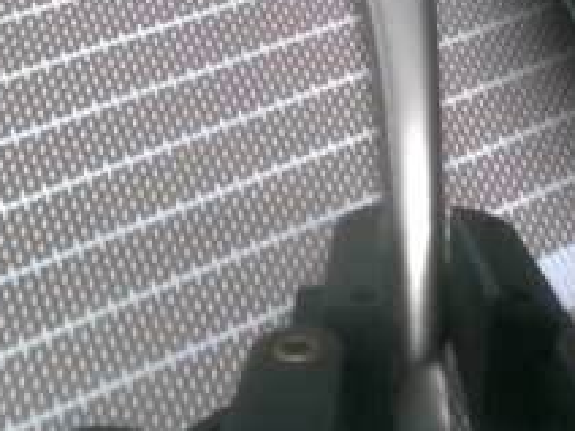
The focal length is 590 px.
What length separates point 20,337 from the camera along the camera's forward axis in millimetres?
107

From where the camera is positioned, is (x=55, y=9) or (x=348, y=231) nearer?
(x=348, y=231)

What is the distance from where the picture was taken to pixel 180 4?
0.408 feet

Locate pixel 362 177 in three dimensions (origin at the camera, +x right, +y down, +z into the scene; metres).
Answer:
(0.014, -0.007, 0.106)

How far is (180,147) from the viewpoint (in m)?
0.116

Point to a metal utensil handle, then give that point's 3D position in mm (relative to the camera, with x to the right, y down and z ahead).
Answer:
[410,150], at (21, -11, 98)

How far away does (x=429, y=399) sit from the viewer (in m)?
0.088

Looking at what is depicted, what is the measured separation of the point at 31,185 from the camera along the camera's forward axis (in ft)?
0.375

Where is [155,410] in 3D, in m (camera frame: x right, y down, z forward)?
(-0.022, 0.034, 0.104)

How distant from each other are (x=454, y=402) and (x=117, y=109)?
0.268 ft

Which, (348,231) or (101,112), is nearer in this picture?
(348,231)

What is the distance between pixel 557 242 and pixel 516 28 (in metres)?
0.048

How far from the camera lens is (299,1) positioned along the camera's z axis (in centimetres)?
12.5

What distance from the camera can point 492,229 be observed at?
3.40 inches

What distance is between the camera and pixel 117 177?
11.5 centimetres

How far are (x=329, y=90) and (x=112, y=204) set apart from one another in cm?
4.7
